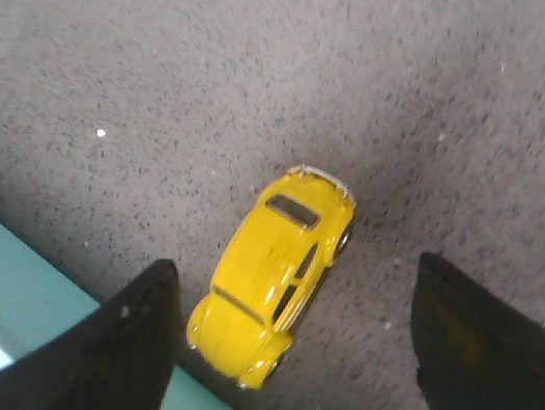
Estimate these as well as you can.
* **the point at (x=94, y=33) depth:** 0.337 m
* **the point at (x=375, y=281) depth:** 0.253 m
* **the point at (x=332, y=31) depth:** 0.283 m
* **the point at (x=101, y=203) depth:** 0.312 m
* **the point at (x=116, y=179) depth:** 0.311 m
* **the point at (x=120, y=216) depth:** 0.305 m
